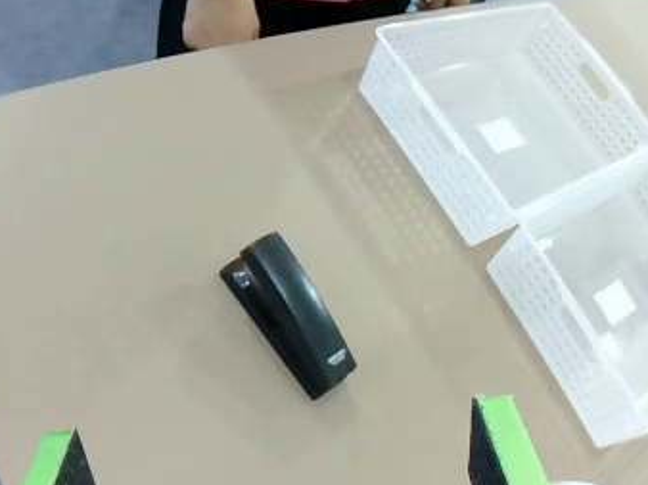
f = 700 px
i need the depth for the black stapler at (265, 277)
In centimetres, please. 47 cm
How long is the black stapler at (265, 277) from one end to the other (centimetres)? 11 cm
